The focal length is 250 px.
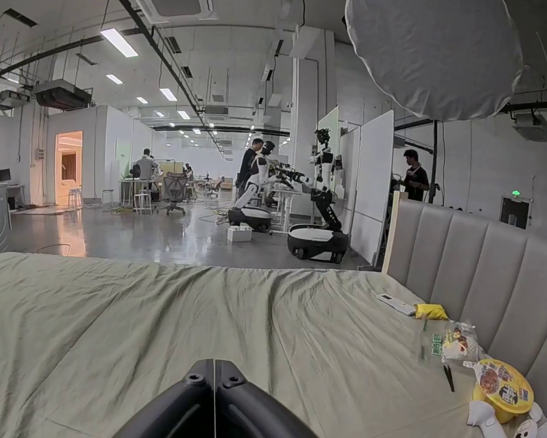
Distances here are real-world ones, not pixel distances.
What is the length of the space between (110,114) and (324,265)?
6.938 meters

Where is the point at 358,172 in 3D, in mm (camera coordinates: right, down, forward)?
(1214, -669, 3451)

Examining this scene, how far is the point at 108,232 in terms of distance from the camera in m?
3.399

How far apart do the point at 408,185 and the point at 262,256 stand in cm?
266.3

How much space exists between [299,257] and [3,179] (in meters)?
7.792

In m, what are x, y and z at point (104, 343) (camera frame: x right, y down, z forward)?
(-0.346, 0.257, 0.392)

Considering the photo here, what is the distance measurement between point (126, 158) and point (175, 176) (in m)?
3.075

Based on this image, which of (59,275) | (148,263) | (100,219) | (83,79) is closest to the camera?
(59,275)

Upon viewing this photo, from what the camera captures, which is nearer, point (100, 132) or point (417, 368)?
point (417, 368)

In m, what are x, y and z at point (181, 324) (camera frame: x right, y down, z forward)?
(-0.215, 0.252, 0.530)

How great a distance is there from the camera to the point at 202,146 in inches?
280.49

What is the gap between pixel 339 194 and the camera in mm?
3723

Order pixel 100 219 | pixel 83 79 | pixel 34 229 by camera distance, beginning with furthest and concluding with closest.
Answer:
pixel 83 79
pixel 100 219
pixel 34 229

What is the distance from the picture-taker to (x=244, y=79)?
729.7cm

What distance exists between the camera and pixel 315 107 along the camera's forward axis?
5948 millimetres

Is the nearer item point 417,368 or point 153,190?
point 417,368

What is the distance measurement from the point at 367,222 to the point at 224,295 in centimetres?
266.3

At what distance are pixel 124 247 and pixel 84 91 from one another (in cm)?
589.2

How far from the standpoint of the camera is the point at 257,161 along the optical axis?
398.8 cm

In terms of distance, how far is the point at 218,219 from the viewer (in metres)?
4.947

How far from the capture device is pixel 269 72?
6724mm

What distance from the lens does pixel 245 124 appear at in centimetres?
757.0

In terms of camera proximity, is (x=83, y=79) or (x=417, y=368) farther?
(x=83, y=79)
